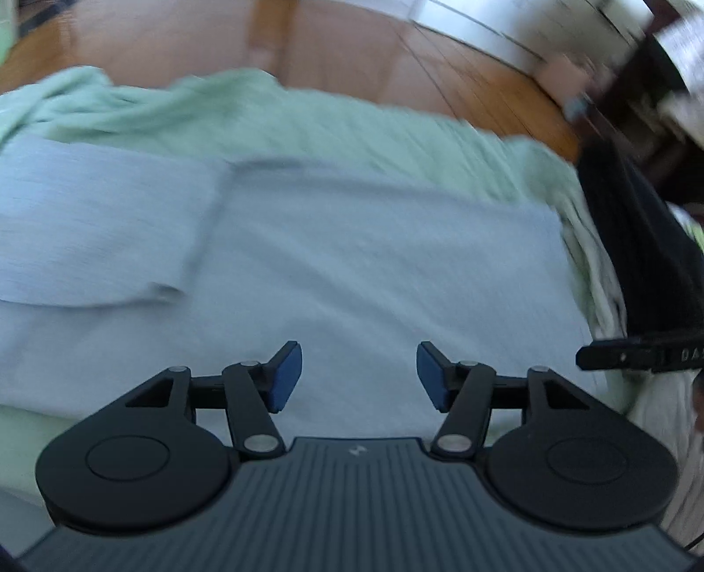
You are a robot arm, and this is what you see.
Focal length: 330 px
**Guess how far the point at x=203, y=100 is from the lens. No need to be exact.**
~28 centimeters

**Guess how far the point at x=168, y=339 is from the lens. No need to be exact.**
~18 centimeters

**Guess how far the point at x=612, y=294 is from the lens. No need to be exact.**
~34 centimeters

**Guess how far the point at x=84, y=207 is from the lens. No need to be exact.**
~18 centimeters

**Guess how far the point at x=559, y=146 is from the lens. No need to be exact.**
~76 centimeters

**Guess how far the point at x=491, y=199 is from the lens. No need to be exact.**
~41 centimeters

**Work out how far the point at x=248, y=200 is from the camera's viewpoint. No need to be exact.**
~25 centimeters

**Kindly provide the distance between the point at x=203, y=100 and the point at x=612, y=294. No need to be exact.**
~55 centimeters

